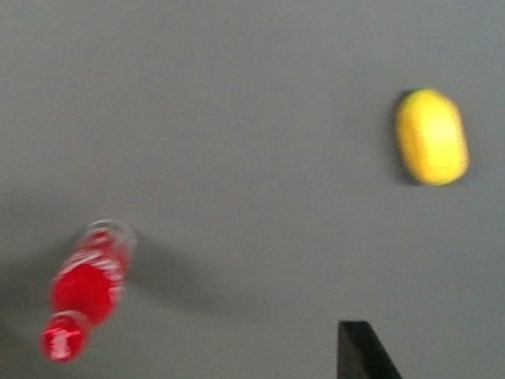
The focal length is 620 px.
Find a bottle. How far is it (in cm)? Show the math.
Position in the image: (87, 293)
Edges: (58, 272), (114, 308)
Apparent size = √((114 - 58)² + (308 - 272)²) = 67 px
True size ≈ 5.2 cm
Depth = focal length × true size / apparent size = 620 × 5.2 / 67 = 48.1 cm
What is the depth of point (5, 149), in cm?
58.0
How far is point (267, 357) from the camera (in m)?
0.609
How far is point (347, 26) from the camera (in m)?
0.555
